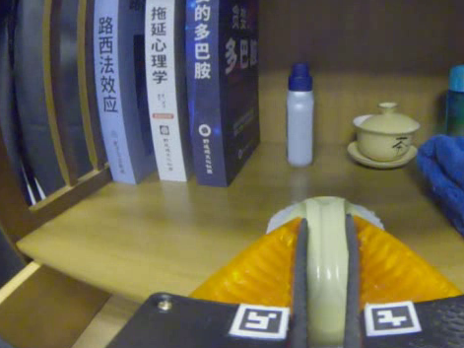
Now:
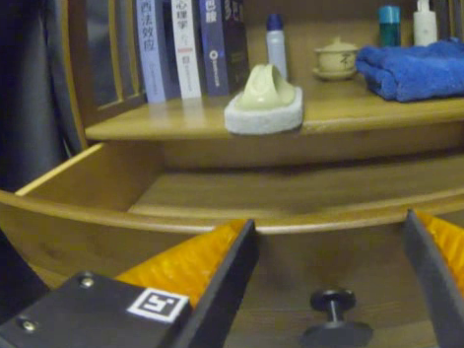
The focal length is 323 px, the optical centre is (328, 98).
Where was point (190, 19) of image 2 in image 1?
[172, 69]
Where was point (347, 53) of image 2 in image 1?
[403, 136]
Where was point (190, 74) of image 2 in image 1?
[171, 150]
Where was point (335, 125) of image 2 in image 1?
hidden
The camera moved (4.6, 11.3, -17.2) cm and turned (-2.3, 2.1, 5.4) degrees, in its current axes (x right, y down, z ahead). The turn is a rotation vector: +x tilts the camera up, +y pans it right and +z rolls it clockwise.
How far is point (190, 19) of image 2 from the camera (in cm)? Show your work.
Match in image 1: (172, 69)
Lens distortion: too large to triangulate
Estimated depth ≈ 46.3 cm
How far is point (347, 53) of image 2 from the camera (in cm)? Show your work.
Match in image 1: (403, 136)
Lens distortion: too large to triangulate
Estimated depth ≈ 53.8 cm
